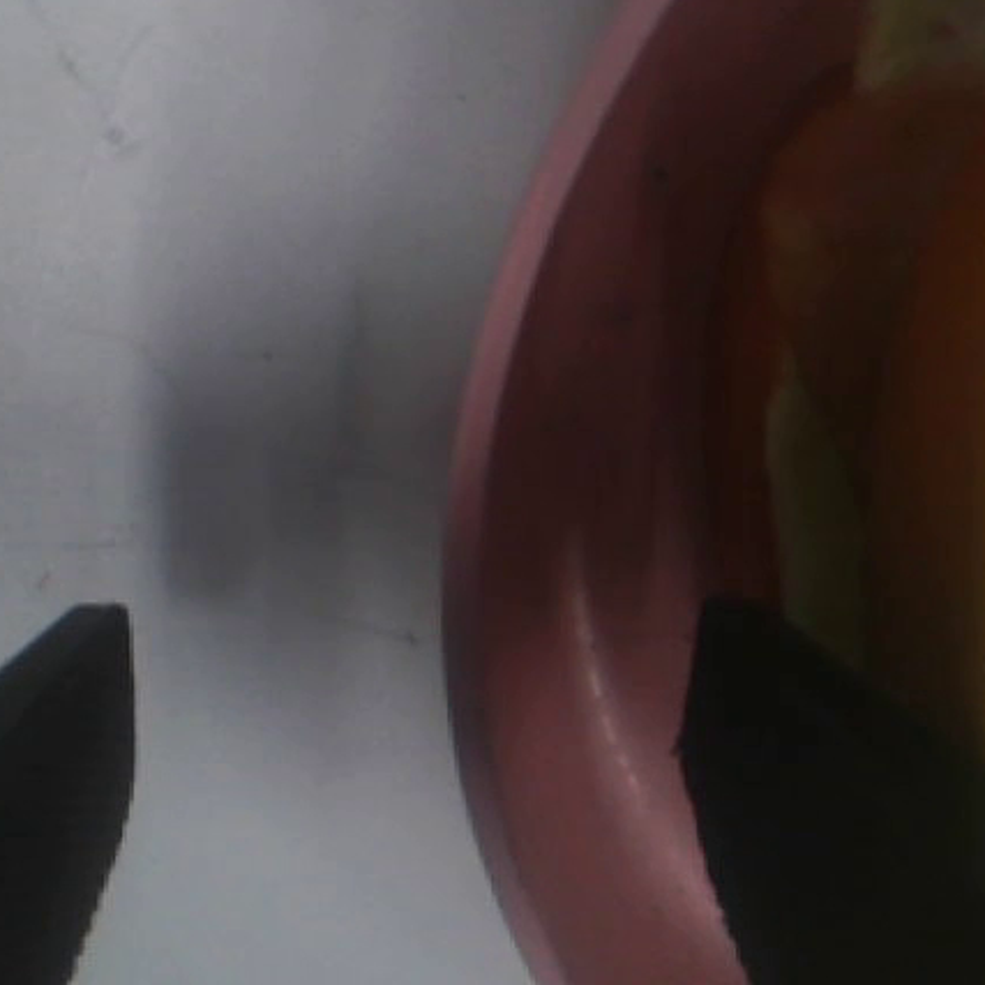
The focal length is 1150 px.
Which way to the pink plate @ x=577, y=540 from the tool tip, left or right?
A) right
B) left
A

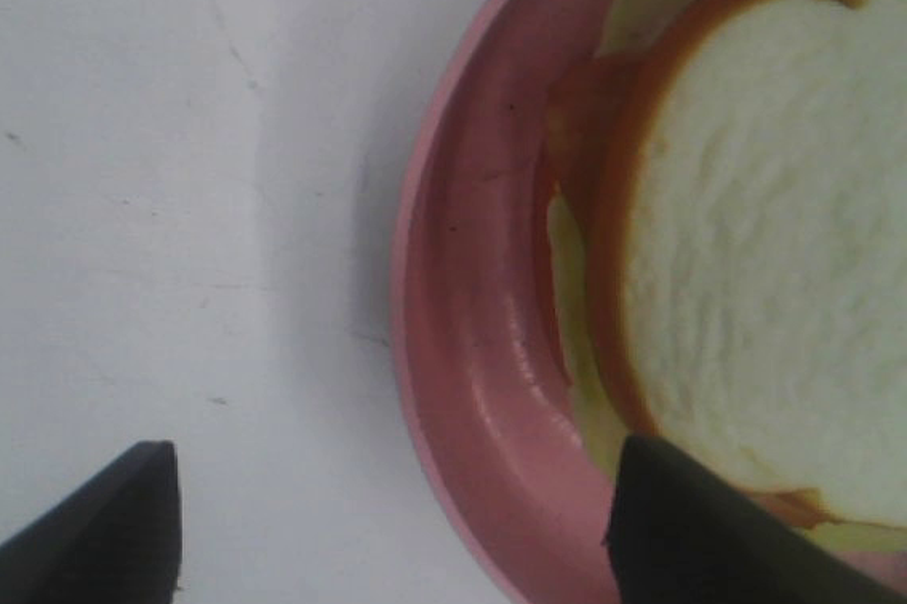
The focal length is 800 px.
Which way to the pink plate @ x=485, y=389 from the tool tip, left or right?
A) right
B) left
A

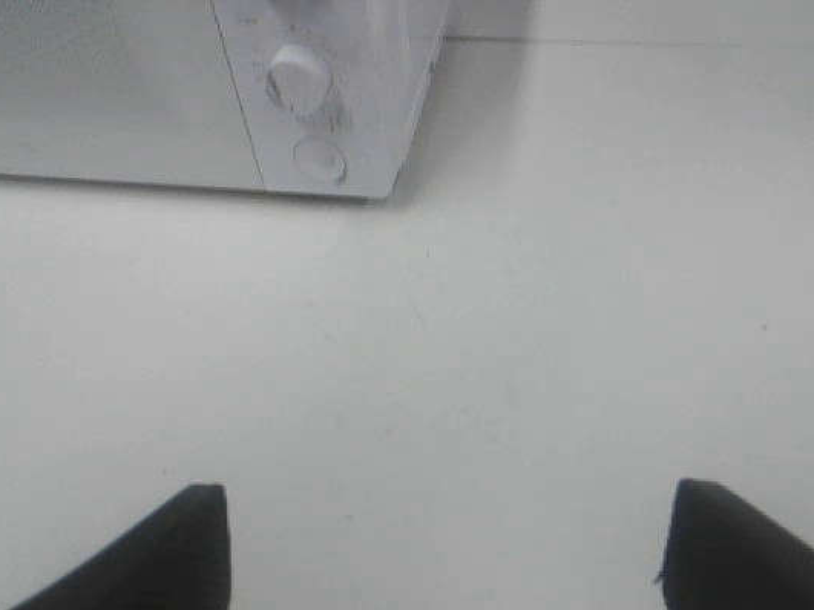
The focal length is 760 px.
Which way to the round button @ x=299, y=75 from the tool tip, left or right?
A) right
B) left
B

